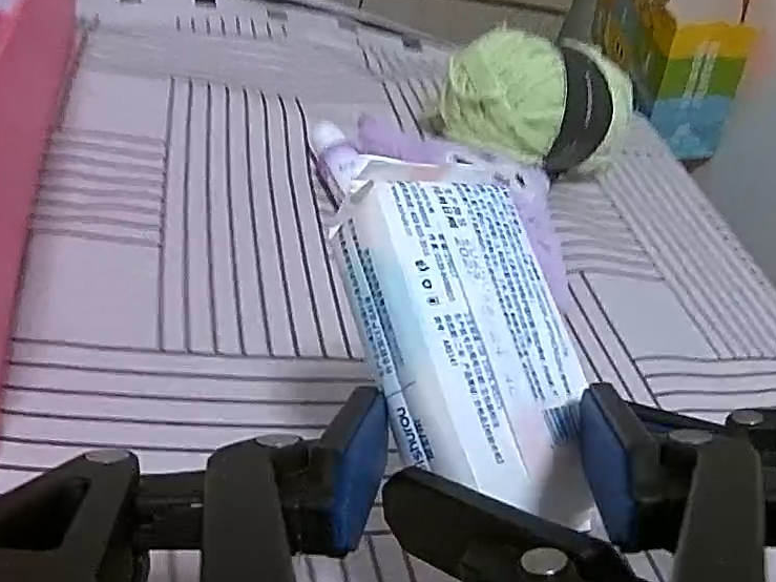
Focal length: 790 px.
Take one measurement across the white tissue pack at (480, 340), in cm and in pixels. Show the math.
Real size ≈ 4.3 cm
Endpoints: (377, 376), (560, 313)
Apparent size = √((560 − 377)² + (376 − 313)²) = 194 px
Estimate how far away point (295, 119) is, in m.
0.41
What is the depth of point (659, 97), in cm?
85.6
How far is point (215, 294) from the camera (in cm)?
29.3
